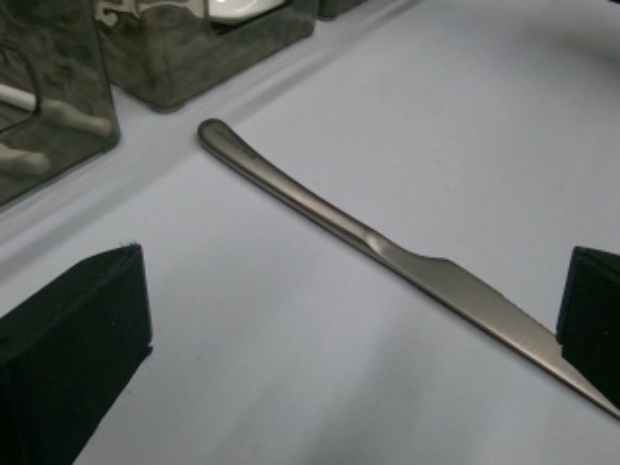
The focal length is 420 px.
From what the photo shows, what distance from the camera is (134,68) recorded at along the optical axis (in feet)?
0.711

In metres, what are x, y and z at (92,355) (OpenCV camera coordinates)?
(-0.035, 0.020, 0.067)

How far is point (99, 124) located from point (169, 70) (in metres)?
0.046

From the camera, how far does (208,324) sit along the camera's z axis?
0.154 m

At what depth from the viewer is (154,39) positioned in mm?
200

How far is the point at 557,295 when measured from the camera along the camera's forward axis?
7.24 inches

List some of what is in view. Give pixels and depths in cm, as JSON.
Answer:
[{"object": "knife", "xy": [390, 256], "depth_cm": 18.1}]

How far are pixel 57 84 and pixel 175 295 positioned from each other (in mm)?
96

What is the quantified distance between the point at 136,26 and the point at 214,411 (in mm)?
173

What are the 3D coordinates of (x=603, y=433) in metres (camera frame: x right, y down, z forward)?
(0.104, 0.071, 0.146)

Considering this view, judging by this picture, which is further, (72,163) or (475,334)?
(72,163)

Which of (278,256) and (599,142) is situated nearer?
(278,256)

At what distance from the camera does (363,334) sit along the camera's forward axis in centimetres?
16.0

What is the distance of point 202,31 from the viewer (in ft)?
0.711

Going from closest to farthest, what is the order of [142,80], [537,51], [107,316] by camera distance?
[107,316]
[142,80]
[537,51]

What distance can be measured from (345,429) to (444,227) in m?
0.107

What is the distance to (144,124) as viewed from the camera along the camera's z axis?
0.726 feet

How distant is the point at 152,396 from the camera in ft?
0.445
